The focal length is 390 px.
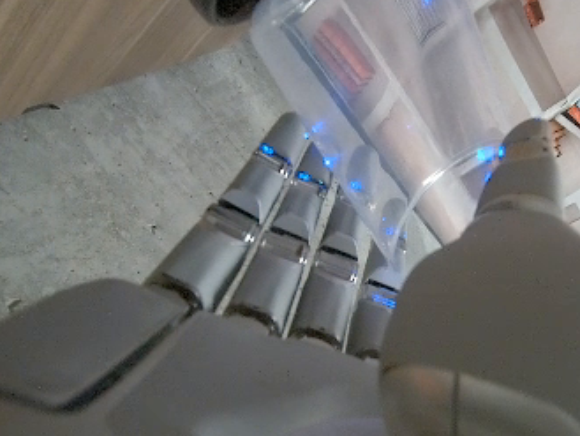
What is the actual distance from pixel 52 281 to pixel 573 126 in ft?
2.428

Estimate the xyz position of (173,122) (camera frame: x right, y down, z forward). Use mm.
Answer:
(-145, -116, 588)

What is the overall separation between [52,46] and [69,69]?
0.059 metres

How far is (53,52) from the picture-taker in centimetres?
37.4

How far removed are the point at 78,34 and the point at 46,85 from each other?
0.064 metres

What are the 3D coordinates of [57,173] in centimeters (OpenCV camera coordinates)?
(-20.6, -3.6, 43.1)

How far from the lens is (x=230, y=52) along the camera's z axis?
804 mm

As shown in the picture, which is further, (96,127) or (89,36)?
(96,127)

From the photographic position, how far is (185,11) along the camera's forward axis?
0.495 m

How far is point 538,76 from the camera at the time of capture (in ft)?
1.922

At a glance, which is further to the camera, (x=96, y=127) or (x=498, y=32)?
(x=498, y=32)

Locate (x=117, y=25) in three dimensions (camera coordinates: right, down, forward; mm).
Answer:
(-145, -157, 408)

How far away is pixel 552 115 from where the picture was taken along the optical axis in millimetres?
599

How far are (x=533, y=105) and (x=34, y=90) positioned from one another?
659 mm

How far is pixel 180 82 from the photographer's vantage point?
2.111 feet

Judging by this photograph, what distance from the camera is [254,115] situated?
75.7 cm

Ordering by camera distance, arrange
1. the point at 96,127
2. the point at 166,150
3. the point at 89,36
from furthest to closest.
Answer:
the point at 166,150
the point at 96,127
the point at 89,36

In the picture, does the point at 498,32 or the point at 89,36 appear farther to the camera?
the point at 498,32

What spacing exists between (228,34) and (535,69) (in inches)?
20.12

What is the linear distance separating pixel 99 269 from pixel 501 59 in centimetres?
61.8

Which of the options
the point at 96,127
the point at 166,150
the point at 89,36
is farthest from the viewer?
the point at 166,150

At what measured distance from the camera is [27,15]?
0.309m

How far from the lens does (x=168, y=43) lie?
54.2cm
